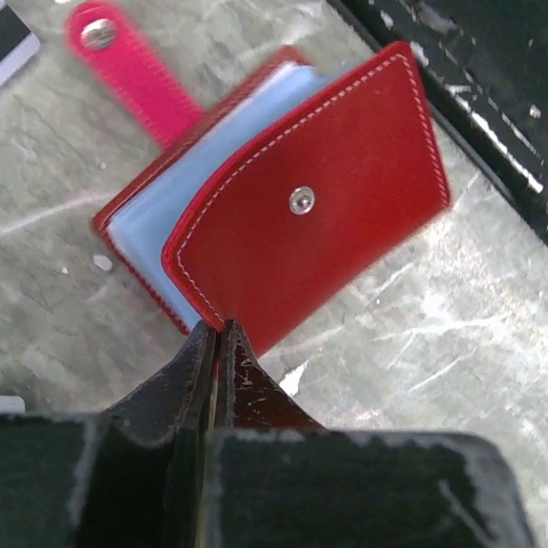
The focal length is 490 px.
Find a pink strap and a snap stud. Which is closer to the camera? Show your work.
Pink strap: at (133, 74), depth ≈ 18.8 cm
Snap stud: at (303, 200), depth ≈ 14.3 cm
Depths: 14.3 < 18.8
Closer to the camera: snap stud
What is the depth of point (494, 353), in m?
0.196
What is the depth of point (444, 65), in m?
0.191
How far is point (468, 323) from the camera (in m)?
0.195
